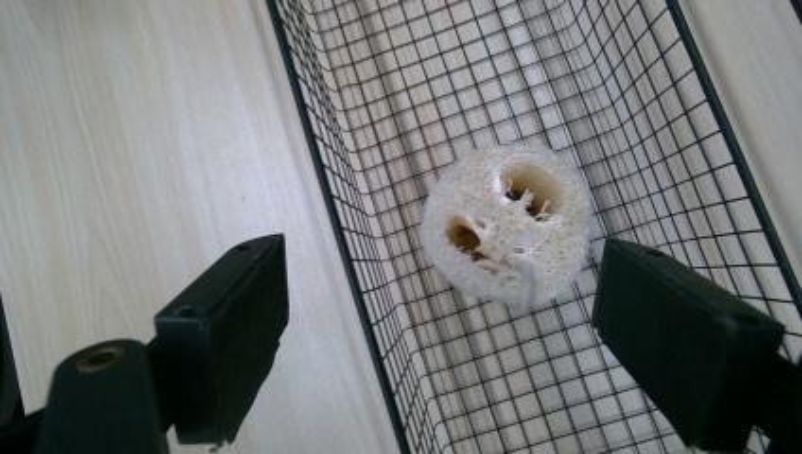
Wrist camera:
[request] What's the grasp width for the pale loofah sponge at pixel [507, 203]? No need to be exact. Answer in a sentence.
[reply] The real-world width of the pale loofah sponge at pixel [507, 203] is close to 6cm.
[request] Please estimate how far the pale loofah sponge at pixel [507, 203] lies from the basket at pixel [430, 80]. No need to be exact. Answer in a sentence.
[reply] Taking depth into account, the pale loofah sponge at pixel [507, 203] and the basket at pixel [430, 80] are 12cm apart.
